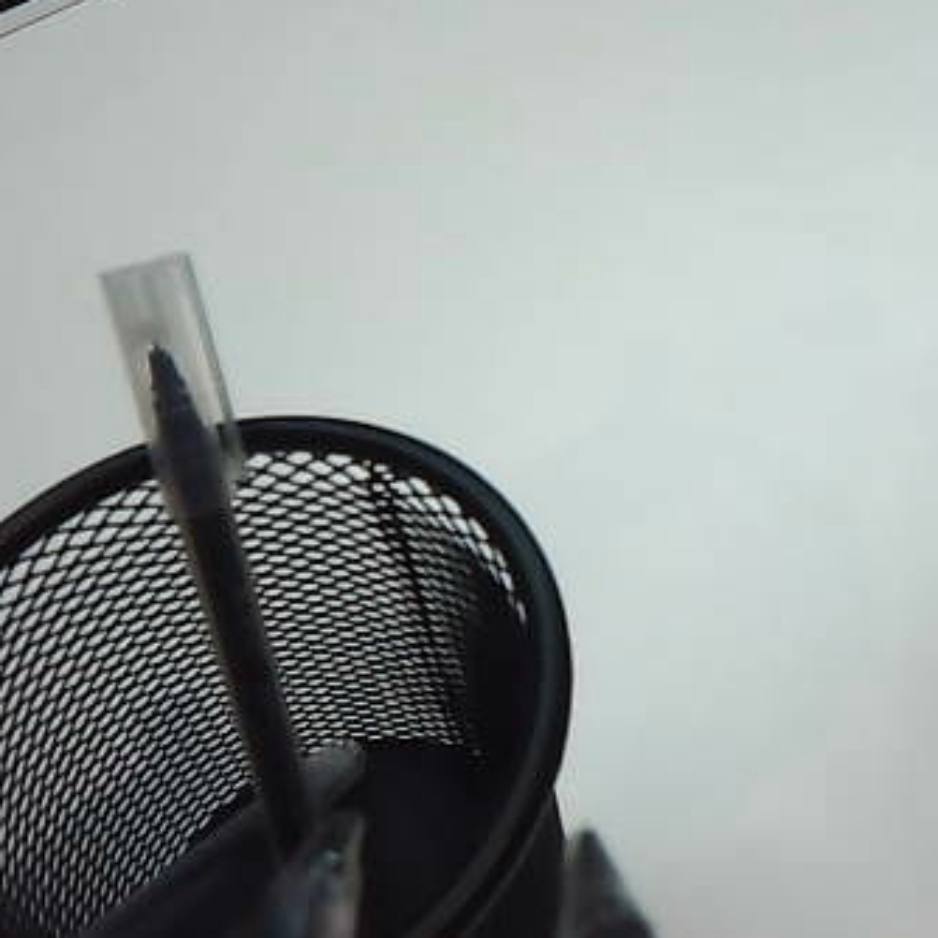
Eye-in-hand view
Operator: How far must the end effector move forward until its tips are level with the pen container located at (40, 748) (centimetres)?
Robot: Approximately 7.4 cm.
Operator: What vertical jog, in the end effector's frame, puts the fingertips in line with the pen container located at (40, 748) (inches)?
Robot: It's 2.4 in down.
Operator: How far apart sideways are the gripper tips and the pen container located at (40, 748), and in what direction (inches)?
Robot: Around 2.8 in to the left.
